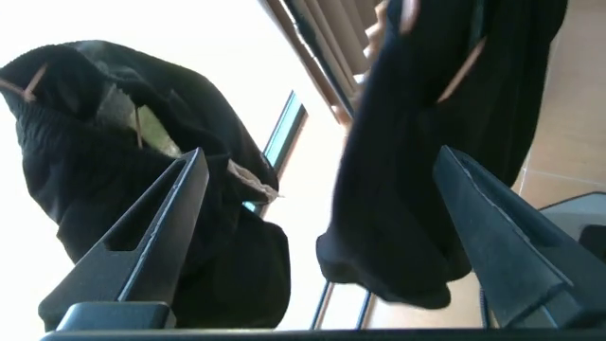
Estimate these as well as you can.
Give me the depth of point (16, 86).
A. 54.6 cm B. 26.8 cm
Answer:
B.
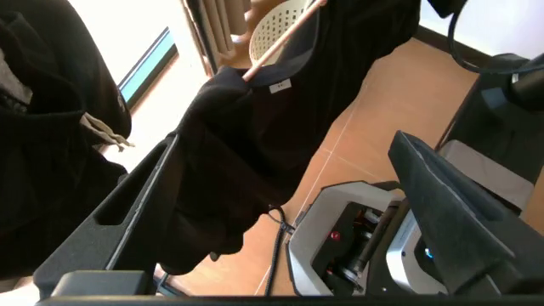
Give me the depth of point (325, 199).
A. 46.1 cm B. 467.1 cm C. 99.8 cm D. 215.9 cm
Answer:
C.
